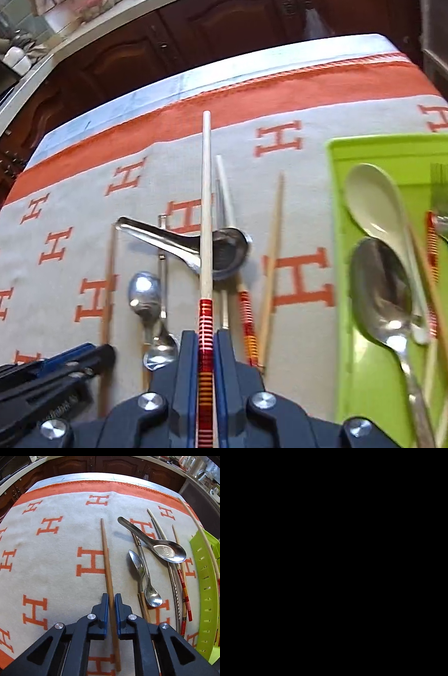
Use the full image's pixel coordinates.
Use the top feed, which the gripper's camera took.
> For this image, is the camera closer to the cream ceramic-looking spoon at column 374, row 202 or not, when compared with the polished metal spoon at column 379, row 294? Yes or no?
No.
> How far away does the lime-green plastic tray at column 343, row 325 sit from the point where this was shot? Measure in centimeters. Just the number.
13.3
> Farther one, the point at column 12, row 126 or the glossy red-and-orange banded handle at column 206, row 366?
point at column 12, row 126
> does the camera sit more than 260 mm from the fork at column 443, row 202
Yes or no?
No.
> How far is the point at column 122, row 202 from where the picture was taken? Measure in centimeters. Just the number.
32.1
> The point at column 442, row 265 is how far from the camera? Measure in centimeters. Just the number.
17.0
